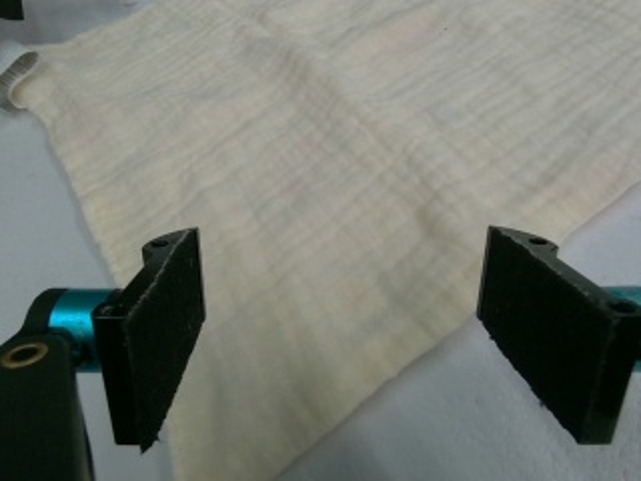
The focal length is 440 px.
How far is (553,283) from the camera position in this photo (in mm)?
78

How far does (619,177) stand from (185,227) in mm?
161

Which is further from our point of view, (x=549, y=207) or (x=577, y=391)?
(x=549, y=207)

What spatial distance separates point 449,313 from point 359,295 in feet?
0.093

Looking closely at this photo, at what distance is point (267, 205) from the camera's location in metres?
0.173

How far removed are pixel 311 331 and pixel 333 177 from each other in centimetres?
6.7

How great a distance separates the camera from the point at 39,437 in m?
0.047

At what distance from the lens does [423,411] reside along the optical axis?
12.1cm

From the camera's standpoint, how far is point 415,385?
0.125 meters

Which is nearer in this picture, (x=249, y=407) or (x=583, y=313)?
(x=583, y=313)

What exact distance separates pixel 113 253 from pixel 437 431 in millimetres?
133

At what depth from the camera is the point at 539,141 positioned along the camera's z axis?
0.173m

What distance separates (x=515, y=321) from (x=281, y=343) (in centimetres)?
7.3

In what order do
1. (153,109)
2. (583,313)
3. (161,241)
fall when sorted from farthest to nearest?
(153,109) > (161,241) > (583,313)

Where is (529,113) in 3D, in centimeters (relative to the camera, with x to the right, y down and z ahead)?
(8.6, -5.2, 18.3)

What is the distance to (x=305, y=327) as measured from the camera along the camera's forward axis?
0.140 m

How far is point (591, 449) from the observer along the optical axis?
11.1 centimetres

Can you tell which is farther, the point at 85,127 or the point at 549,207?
the point at 85,127

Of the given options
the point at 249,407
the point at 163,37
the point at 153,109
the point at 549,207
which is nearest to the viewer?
the point at 249,407

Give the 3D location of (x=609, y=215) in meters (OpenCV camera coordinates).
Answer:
(0.096, -0.008, 0.150)

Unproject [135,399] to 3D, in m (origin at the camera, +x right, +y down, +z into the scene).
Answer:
(-0.029, 0.025, 0.067)

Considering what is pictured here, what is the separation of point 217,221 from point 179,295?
87 millimetres

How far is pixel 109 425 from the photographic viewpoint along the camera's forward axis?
13.0cm
